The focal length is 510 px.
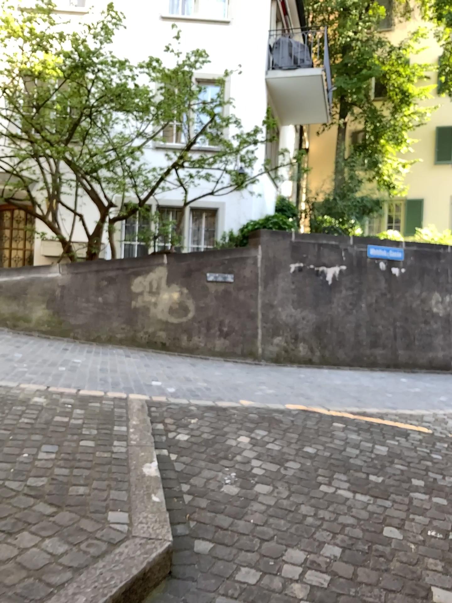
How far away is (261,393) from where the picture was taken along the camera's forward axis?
4.83 meters

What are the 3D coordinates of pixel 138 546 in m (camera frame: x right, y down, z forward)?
(-0.33, 0.94, 1.92)

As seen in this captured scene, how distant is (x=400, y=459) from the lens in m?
3.23

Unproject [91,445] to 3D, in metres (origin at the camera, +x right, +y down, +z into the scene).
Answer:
(-0.75, 0.81, 2.82)

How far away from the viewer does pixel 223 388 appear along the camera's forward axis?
488 centimetres

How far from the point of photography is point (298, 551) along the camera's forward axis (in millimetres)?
2146

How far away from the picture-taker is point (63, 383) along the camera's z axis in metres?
4.29

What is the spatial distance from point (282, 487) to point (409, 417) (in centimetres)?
223

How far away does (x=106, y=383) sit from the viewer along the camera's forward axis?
14.7ft

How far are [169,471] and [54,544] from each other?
1.03 meters

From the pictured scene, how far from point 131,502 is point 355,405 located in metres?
3.03

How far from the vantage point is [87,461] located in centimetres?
260

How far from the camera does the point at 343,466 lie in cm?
307

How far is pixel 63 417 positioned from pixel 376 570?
2.06 meters

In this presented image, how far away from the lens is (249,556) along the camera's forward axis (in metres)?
2.11

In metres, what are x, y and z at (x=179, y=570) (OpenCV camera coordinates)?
(-0.19, 1.08, 2.02)
